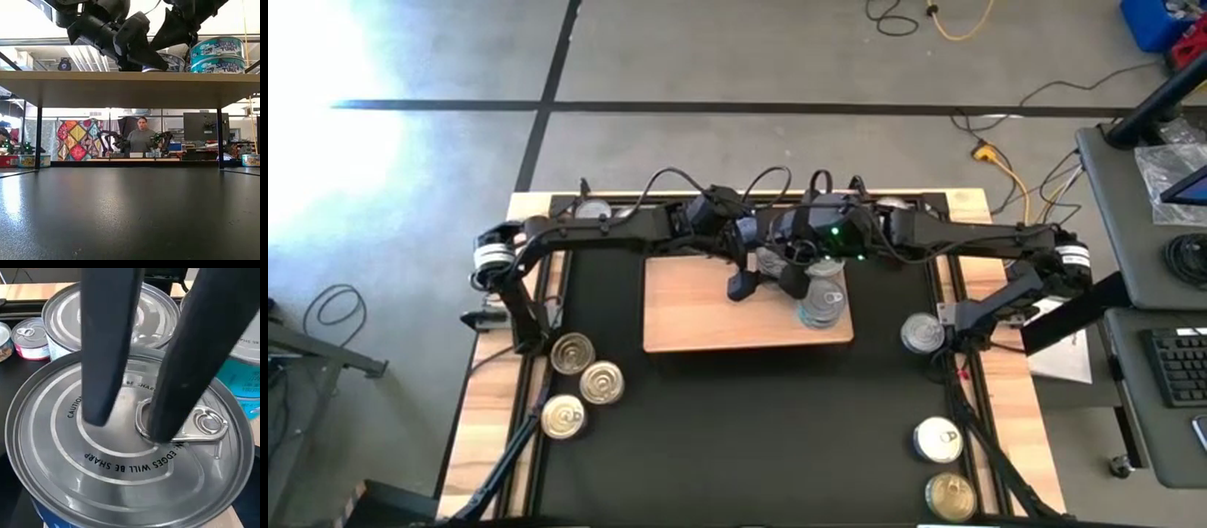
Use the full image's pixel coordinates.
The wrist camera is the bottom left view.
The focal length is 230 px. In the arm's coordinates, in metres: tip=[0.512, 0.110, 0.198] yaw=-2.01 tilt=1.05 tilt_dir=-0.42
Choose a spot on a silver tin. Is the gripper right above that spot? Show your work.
Silver tin: pixel (131, 441)
Spot straight below the gripper: (121, 440)
Offset right in the picture: about 0.001 m
Offset up in the picture: about -0.015 m
Picture right, in the arm's axes = (cos(yaw), sin(yaw)) = (cos(-2.01), sin(-2.01)) = (-0.425, -0.905)
Picture up, in the arm's axes = (-sin(yaw), cos(yaw)) = (0.905, -0.425)
Move = offset right * picture right + offset up * picture up = 0.001 * (-0.425, -0.905) + (-0.015) * (0.905, -0.425) = (-0.014, 0.005) m
Target = tip + move = (0.512, 0.110) + (-0.014, 0.005) = (0.498, 0.115) m
Distance to move = sqrt((-0.014)^2 + 0.005^2) = 0.015 m
Lined up (within 0.02 m)? 0.015 < 0.02, so yes
